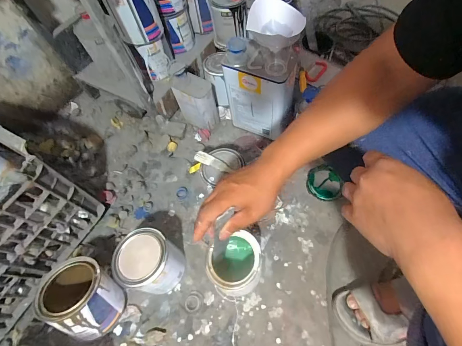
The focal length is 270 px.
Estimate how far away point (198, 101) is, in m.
0.740
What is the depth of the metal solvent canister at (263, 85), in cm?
70.8
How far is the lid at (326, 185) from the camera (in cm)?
71.8
